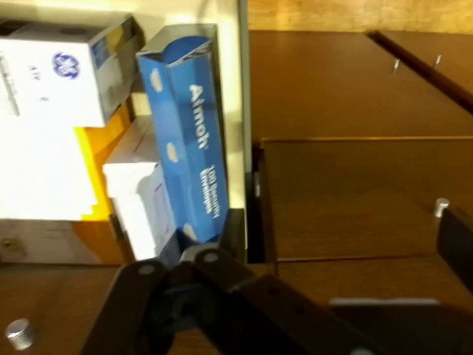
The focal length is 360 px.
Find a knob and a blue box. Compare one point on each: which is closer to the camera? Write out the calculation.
Knob: pixel (18, 335), depth ~ 23.4 cm
Blue box: pixel (188, 133), depth ~ 28.9 cm
Depths: 23.4 < 28.9
Answer: knob
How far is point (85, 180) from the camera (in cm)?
35.1
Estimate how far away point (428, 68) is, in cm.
82.2
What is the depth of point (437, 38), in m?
1.09
